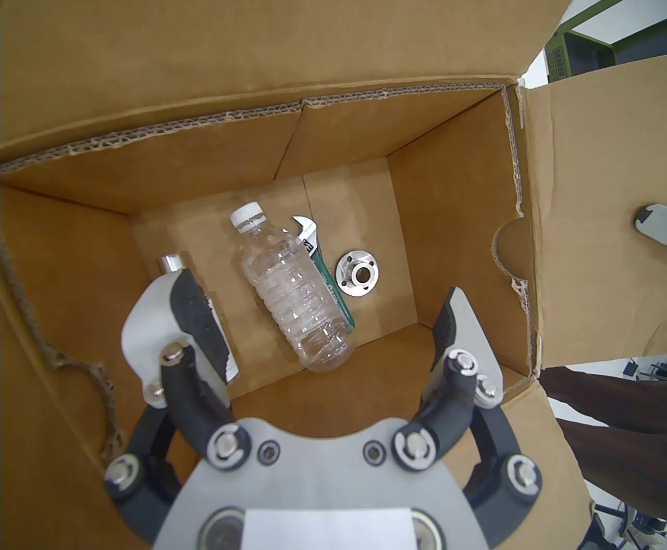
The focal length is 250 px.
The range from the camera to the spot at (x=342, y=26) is 9.3 cm.
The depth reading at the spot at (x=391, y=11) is 9.2 cm.
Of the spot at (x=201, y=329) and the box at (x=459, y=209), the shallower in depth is the spot at (x=201, y=329).
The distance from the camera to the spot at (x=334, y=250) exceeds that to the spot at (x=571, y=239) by 11.7 cm.
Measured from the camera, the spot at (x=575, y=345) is 19.0 cm away.
